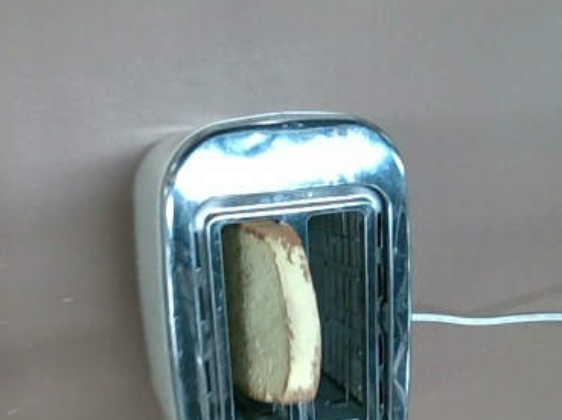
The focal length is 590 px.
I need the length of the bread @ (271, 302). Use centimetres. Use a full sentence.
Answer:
Judging from the image, the bread @ (271, 302) is about 10 cm long.
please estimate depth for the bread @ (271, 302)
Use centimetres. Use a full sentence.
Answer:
In camera coordinates, the bread @ (271, 302) has a depth of 32 cm.
